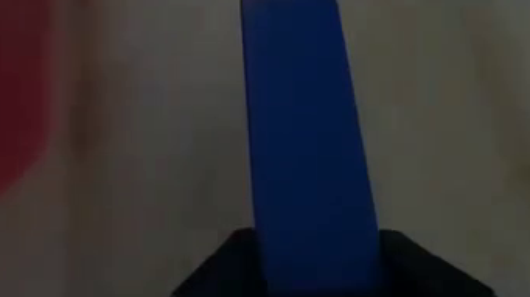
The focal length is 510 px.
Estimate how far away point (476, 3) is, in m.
0.182
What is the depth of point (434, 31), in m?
0.174
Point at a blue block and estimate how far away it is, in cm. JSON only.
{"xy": [314, 202], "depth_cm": 10.0}
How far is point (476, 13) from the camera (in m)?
0.180
